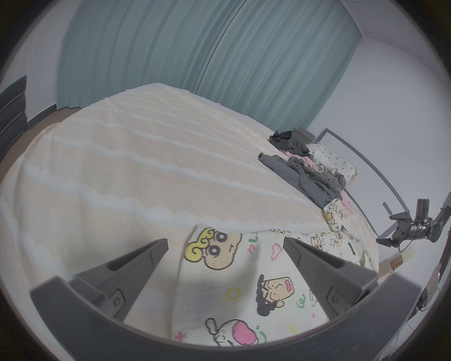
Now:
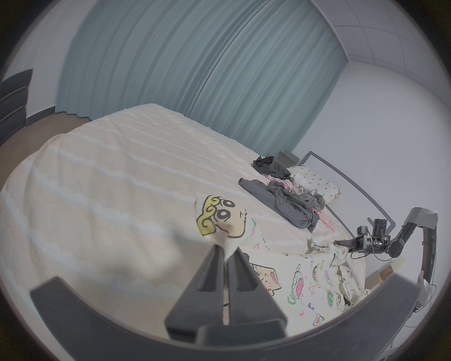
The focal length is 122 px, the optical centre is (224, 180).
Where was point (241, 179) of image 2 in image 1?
[261, 154]
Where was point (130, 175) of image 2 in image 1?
[132, 153]
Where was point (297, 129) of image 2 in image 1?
[311, 104]
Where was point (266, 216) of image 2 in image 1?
[291, 196]
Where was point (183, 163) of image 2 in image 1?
[195, 137]
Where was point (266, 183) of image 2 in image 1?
[286, 160]
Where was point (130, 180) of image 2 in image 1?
[133, 157]
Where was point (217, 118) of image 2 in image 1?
[227, 93]
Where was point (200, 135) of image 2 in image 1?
[210, 110]
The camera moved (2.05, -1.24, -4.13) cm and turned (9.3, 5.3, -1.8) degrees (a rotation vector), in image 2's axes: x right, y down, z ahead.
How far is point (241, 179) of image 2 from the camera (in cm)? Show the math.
In image 1: (261, 154)
Lens distortion: small
Without the rotation = (261, 154) rotated by (-9.3, -5.3, 1.8) degrees = (249, 175)
Parallax in x = 249 − 241 = 8 px, too small to triangulate
Estimated depth ≈ 40.5 cm
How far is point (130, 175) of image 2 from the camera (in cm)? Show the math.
In image 1: (132, 153)
Lens distortion: too large to triangulate
Estimated depth ≈ 18.2 cm
